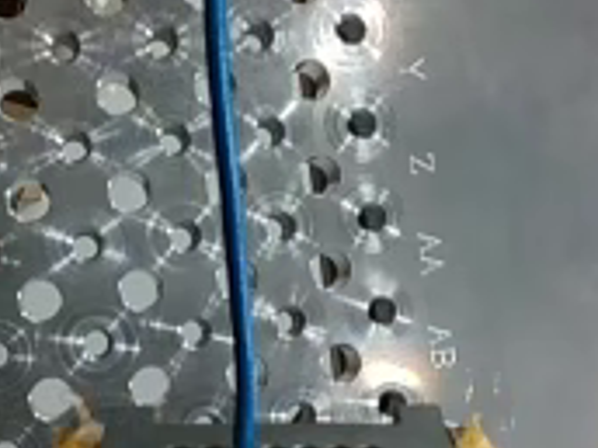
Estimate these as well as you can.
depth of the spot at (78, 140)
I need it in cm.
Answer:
21.3
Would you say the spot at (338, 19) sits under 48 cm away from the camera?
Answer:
yes
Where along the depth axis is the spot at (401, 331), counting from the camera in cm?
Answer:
22.3
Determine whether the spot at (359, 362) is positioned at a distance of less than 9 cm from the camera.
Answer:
no
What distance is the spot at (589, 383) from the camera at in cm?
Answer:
23.2
